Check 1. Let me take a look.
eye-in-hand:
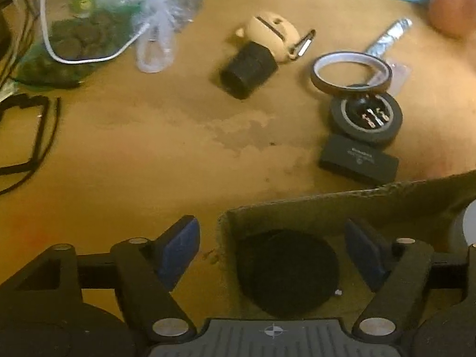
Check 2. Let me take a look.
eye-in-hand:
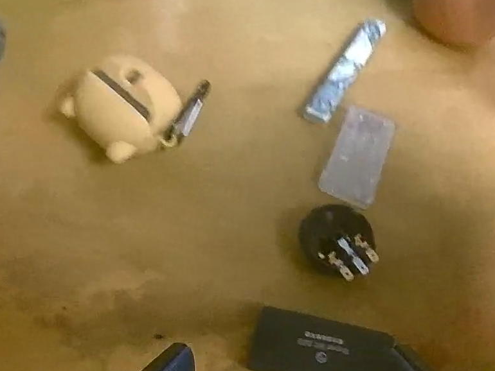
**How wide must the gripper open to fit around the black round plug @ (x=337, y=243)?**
about 4.0 centimeters

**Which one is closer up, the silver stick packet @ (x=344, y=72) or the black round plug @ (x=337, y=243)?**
the black round plug

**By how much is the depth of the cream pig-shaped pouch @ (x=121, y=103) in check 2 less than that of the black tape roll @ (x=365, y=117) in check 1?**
8.4 centimeters

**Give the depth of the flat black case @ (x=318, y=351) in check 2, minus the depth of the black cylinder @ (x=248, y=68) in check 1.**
-10.7 centimeters

